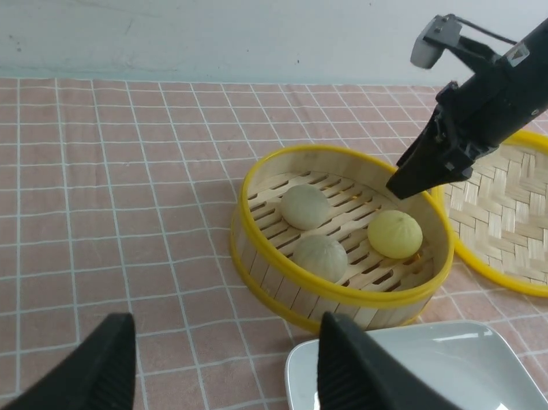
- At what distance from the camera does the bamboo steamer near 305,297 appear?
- 47.8 cm
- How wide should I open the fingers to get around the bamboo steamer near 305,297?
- 20.7 cm
